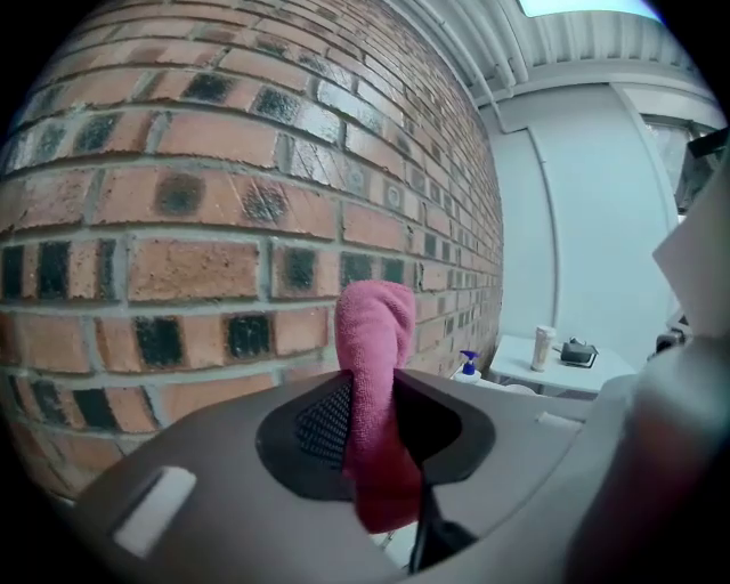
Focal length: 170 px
Query: Which is nearer to us in this shot, the cloth at (x=375, y=378) or the point at (x=334, y=192)?
Result: The cloth at (x=375, y=378).
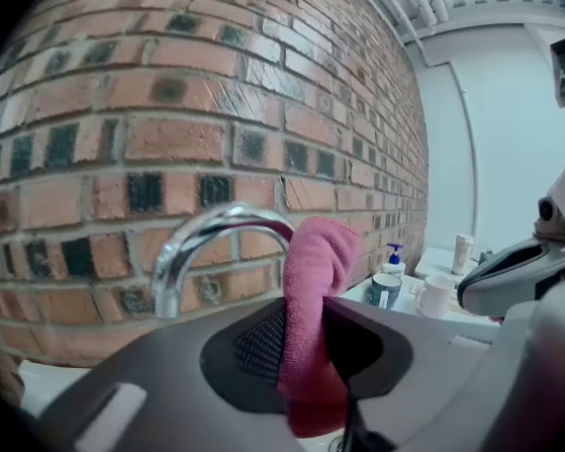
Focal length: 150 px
Query: Which is nearer to us in this shot, the chrome faucet at (x=192, y=241) or the point at (x=347, y=127)?
Result: The chrome faucet at (x=192, y=241).
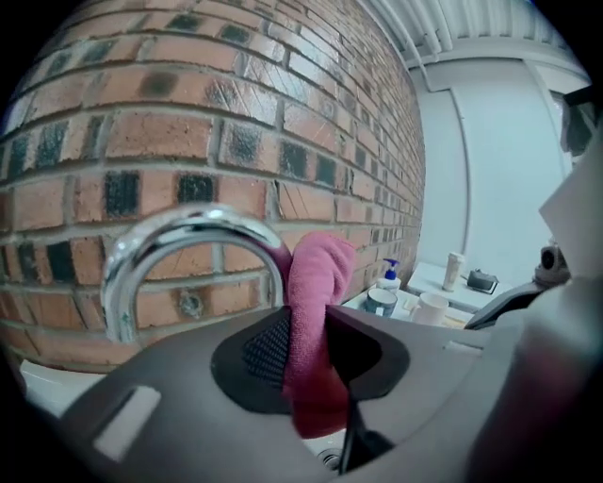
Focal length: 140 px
Query: Which is nearer to us in this shot, the point at (x=249, y=291) or the cloth at (x=316, y=312)?
Result: The cloth at (x=316, y=312).
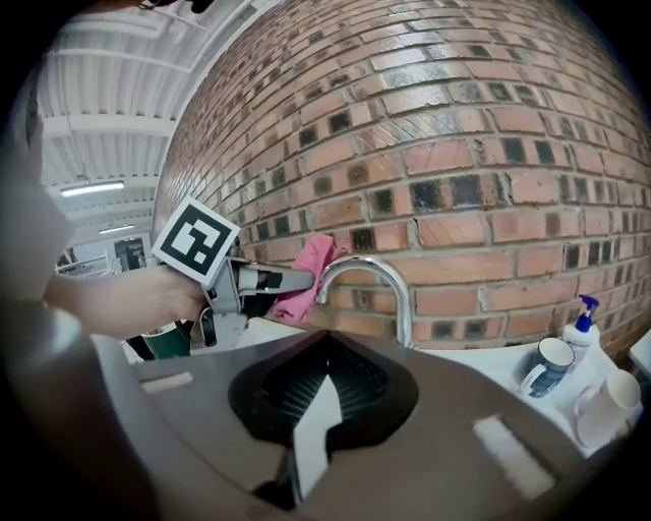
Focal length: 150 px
Query: Which is nearer to us in this shot, the cloth at (x=311, y=262) or the faucet at (x=377, y=269)?
Result: The faucet.
